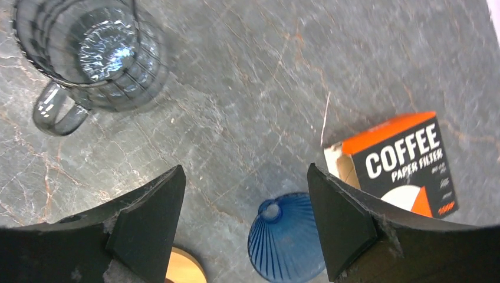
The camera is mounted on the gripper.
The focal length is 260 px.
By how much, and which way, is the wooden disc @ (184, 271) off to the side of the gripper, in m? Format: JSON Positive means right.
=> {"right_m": -0.068}
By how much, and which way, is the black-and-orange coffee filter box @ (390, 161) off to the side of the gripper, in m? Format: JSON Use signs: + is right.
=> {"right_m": 0.163}
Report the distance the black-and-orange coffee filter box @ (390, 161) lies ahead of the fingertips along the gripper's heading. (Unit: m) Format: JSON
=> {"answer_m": 0.085}
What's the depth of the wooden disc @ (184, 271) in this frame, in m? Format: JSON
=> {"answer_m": 0.278}
